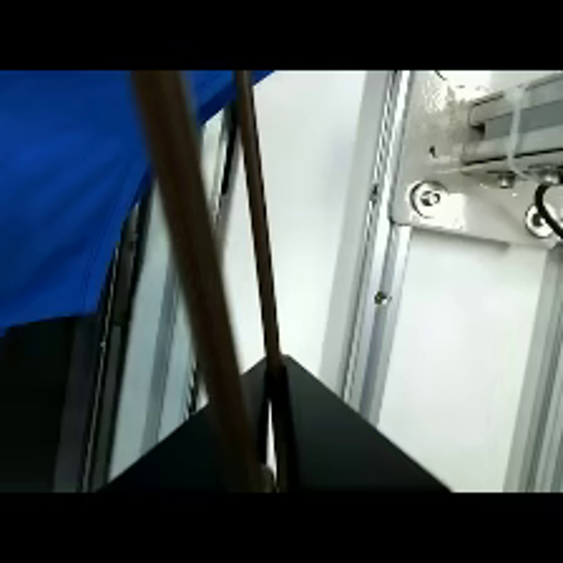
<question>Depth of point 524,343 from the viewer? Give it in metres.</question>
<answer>About 0.351 m.</answer>
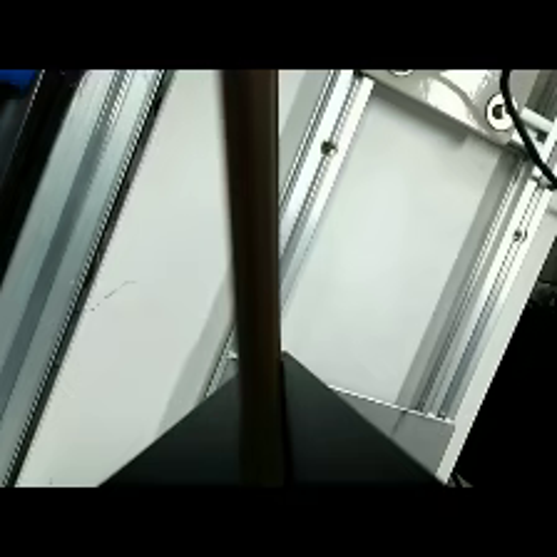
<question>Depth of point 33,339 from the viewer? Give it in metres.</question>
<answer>About 0.295 m.</answer>
